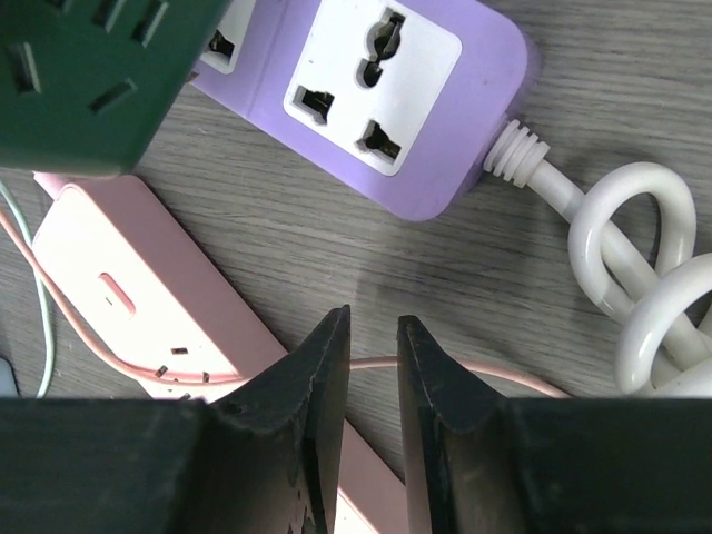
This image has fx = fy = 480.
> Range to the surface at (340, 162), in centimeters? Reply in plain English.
From the viewpoint of this photo, the surface at (340, 162) is 11.9 centimeters away.
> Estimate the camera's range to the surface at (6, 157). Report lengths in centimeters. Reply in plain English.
The surface at (6, 157) sits 7.8 centimeters from the camera.
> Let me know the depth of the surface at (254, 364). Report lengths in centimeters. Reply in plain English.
From the lens, the surface at (254, 364) is about 16.6 centimeters away.
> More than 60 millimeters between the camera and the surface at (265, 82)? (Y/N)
Y
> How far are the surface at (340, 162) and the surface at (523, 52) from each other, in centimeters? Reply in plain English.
The straight-line distance between the surface at (340, 162) and the surface at (523, 52) is 4.8 centimeters.
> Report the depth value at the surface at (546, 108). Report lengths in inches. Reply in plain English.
The camera sees the surface at (546, 108) at a depth of 4.8 inches.
